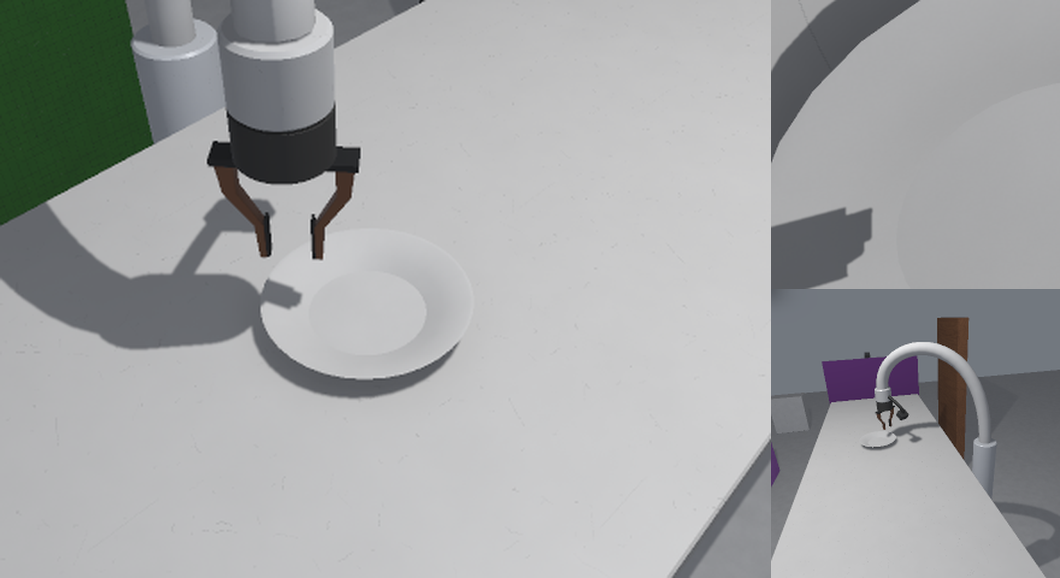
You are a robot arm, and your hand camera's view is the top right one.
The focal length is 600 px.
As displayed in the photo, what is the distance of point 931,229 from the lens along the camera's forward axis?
0.496ft

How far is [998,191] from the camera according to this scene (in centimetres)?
14.6

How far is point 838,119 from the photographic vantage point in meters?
0.118

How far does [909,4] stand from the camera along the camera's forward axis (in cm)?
12.4

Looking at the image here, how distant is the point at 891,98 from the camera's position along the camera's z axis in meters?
0.120

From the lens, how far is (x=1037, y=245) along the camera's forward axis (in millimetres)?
157
